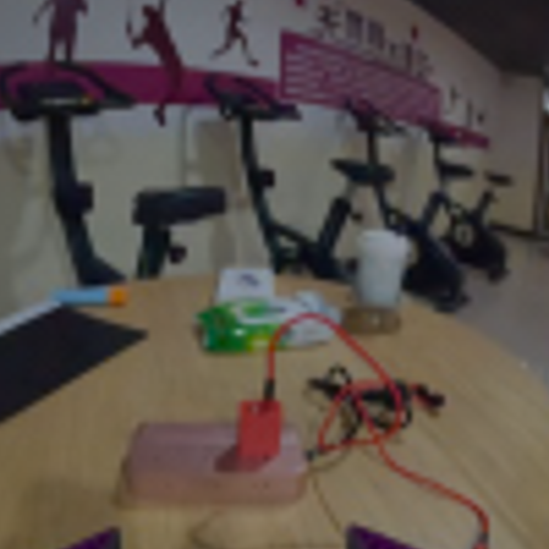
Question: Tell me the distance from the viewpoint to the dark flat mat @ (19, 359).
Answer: 23.9 in.

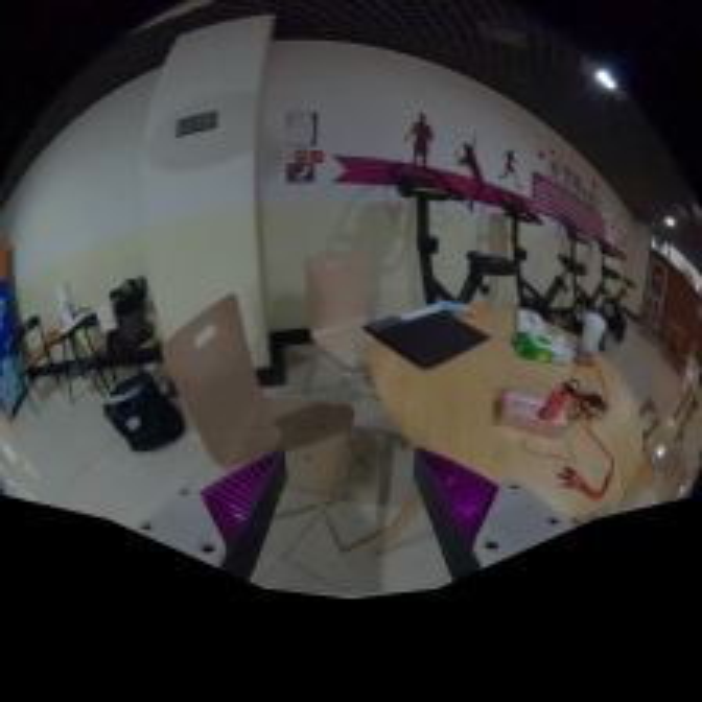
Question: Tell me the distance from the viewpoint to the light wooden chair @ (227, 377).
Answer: 32.5 in.

